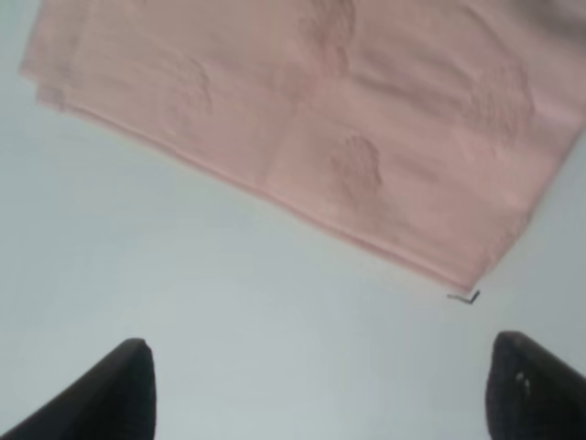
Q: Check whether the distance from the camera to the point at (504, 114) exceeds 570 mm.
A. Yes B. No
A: B
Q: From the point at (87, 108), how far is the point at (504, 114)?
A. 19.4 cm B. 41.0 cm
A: A
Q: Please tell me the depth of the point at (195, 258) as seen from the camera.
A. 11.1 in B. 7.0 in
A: A
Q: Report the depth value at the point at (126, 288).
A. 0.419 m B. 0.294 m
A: B
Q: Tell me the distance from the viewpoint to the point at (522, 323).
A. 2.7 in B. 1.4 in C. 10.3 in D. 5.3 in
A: C
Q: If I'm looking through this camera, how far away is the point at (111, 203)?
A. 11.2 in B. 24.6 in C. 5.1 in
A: A
